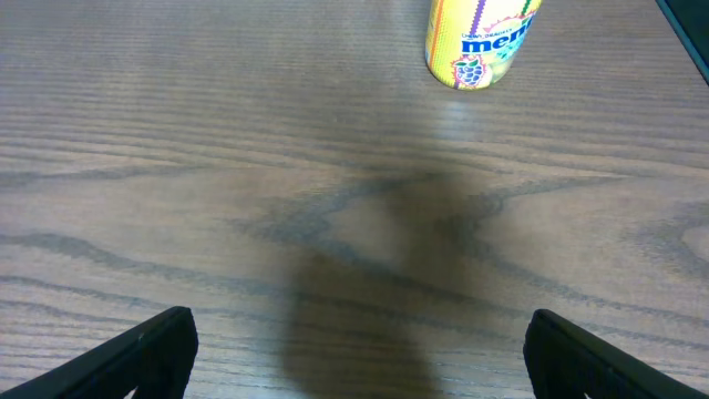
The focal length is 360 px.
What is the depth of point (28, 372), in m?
0.188
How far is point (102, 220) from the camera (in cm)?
21.5
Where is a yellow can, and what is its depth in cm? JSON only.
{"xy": [479, 28], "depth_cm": 18.6}
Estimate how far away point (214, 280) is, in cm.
20.0
